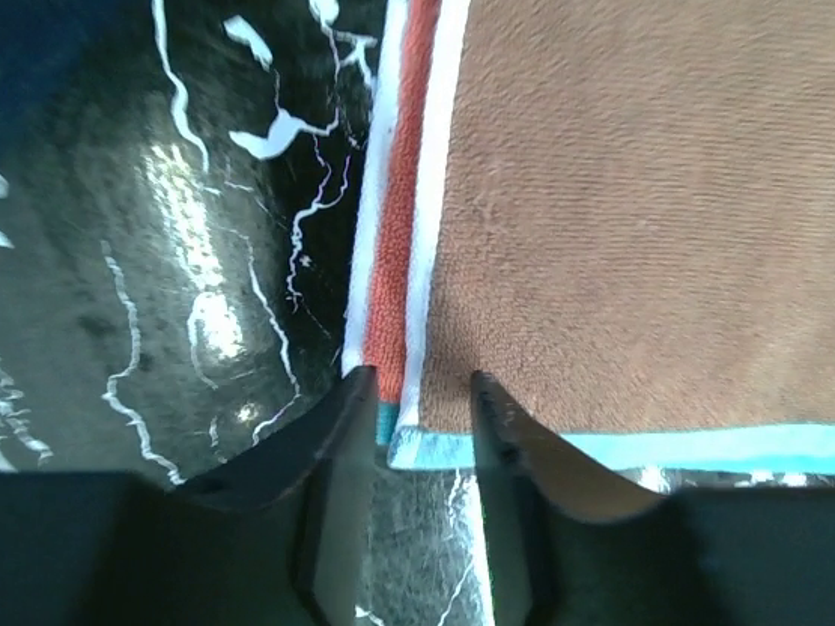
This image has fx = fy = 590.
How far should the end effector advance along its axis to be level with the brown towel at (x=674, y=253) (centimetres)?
3.2 cm.
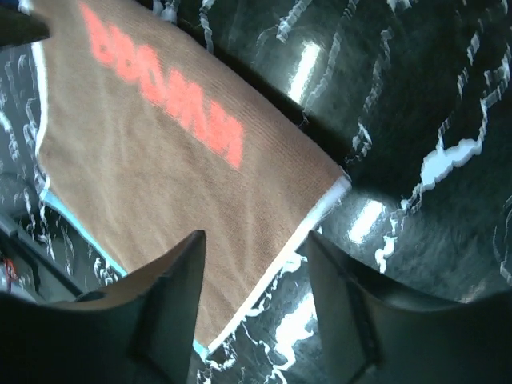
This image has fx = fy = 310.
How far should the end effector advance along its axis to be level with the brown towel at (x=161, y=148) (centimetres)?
8.5 cm.
